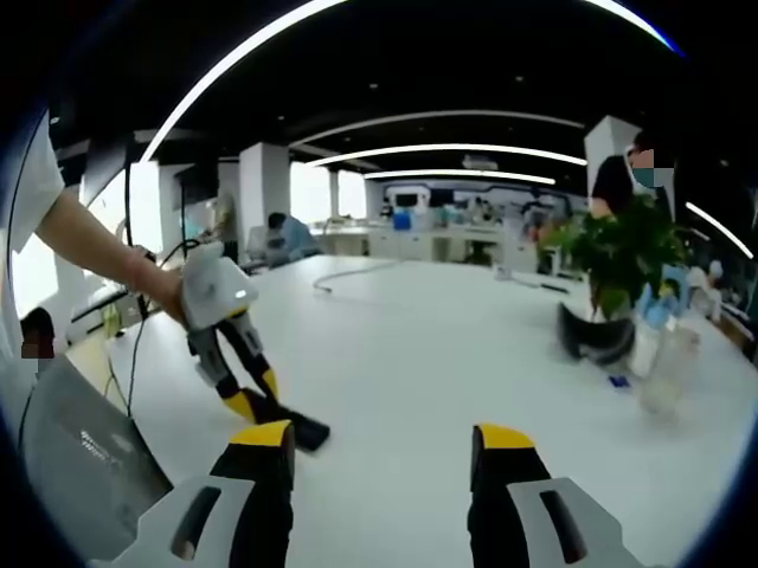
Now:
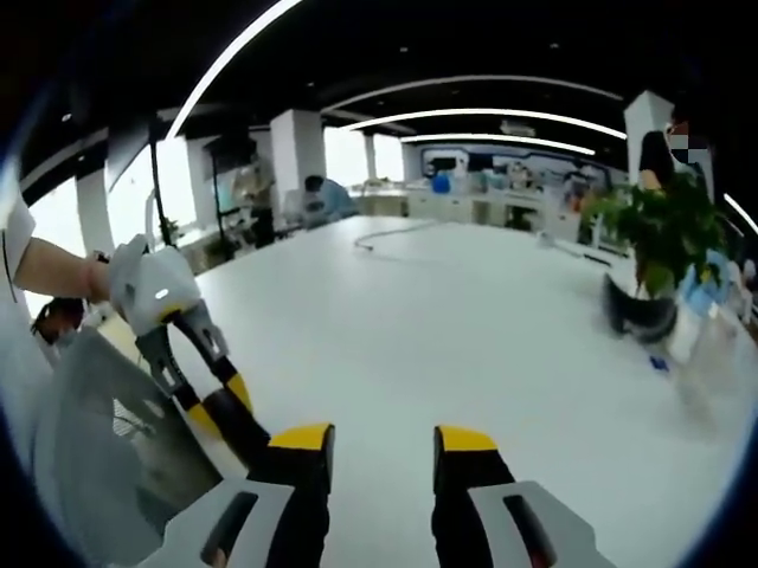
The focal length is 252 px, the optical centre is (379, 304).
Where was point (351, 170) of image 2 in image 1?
[314, 207]
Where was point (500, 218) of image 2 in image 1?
[460, 253]
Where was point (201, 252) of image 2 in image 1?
hidden
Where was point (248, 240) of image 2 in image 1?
hidden
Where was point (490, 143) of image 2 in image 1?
[452, 178]
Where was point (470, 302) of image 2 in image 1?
[427, 340]
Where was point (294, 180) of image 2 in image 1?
[259, 216]
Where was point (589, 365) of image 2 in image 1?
[547, 390]
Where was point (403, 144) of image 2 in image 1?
[366, 181]
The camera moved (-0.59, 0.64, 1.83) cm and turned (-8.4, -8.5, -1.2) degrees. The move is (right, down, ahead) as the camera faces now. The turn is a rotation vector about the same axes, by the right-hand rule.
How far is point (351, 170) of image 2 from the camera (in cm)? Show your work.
Match in image 1: (314, 207)
Lens distortion: too large to triangulate
Depth by eye: about 426.9 cm
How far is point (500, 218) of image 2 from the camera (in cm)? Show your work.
Match in image 1: (460, 253)
Lens distortion: too large to triangulate
Depth by eye: about 328.4 cm
